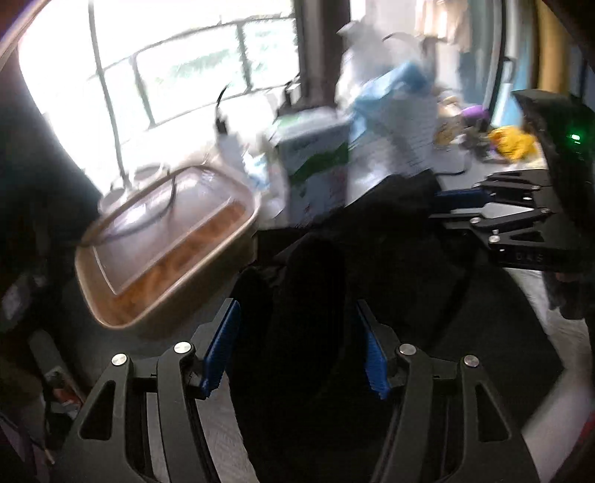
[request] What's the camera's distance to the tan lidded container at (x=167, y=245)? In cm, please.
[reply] 13.8 centimeters
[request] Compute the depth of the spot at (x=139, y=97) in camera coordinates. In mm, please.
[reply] 1090 millimeters
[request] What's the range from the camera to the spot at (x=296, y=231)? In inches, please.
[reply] 6.9 inches
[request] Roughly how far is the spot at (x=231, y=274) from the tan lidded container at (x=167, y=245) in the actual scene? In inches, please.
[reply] 2.2 inches
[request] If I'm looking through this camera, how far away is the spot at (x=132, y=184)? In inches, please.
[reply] 6.9 inches
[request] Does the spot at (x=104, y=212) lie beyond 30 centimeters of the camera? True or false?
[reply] False
